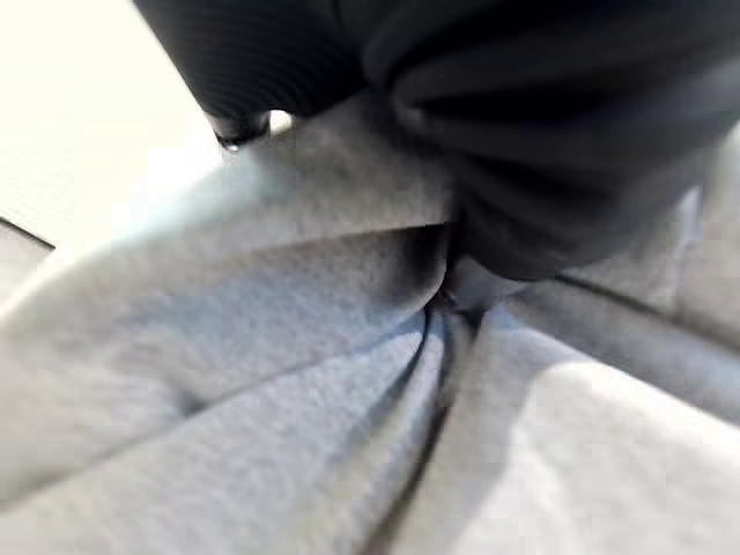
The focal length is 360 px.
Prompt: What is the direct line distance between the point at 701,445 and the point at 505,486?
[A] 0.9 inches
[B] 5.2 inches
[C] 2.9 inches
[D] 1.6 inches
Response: D

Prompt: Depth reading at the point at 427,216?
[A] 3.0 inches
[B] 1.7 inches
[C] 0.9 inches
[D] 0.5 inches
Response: A

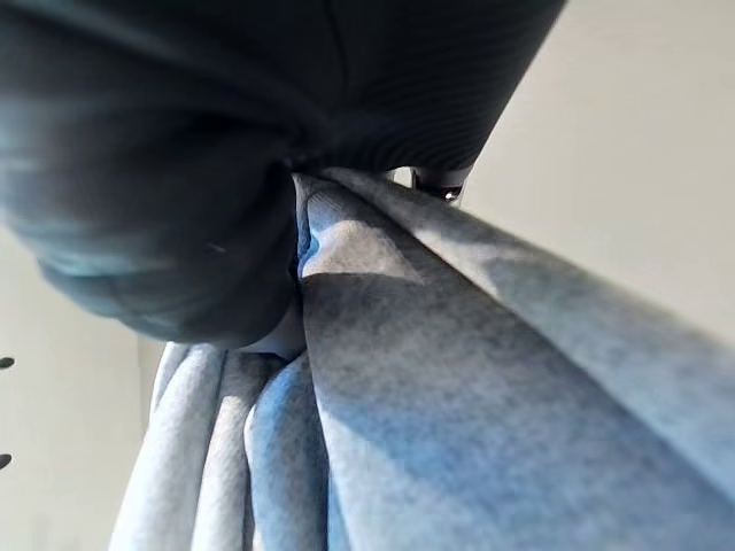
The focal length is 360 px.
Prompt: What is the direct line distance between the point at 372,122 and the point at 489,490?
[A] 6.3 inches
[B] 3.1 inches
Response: B

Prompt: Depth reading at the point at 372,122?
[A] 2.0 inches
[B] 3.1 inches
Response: B

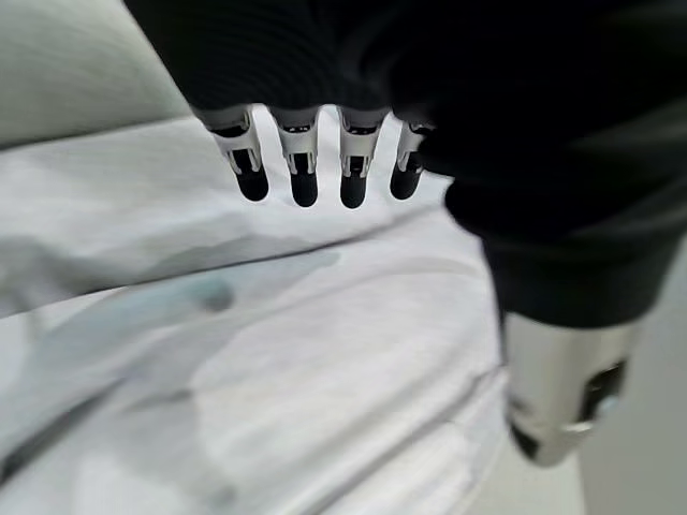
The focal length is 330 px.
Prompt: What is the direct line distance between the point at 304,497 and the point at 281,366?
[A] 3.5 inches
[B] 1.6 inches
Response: A

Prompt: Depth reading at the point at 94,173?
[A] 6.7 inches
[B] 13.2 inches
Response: A

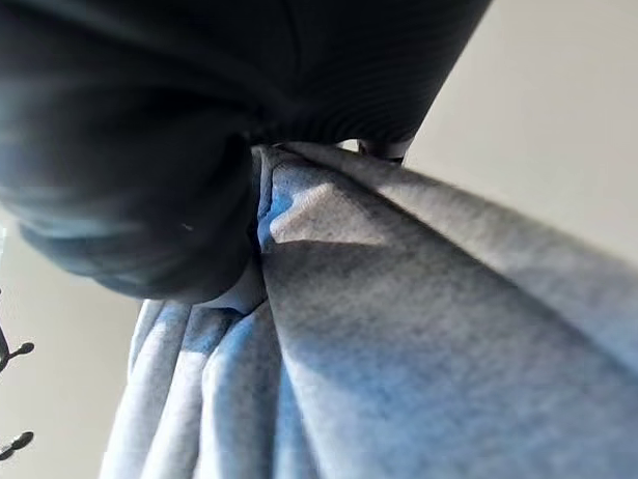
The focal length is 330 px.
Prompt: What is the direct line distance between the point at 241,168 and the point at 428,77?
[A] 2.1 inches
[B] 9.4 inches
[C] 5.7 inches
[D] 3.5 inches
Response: A

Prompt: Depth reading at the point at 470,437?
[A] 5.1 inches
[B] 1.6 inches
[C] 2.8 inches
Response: C

